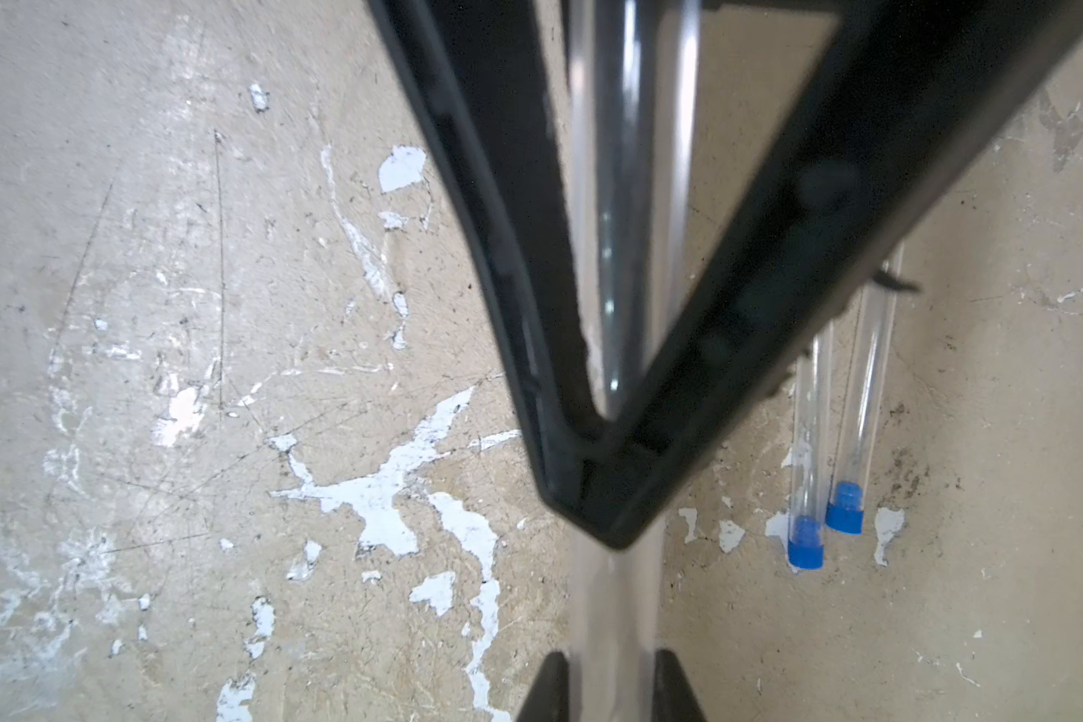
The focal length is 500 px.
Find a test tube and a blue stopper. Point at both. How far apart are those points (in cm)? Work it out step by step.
Test tube: at (878, 299), depth ≈ 24.2 cm
Blue stopper: at (843, 512), depth ≈ 23.7 cm
Offset across the image ≈ 9.7 cm
Depth offset = 24.2 − 23.7 = 0.5 cm
Straight-line distance = √(offset across the image² + depth offset²) = √(9.7² + 0.5²) = 9.7 cm
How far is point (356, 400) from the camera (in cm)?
17.1
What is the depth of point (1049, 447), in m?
0.30
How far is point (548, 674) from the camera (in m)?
0.09
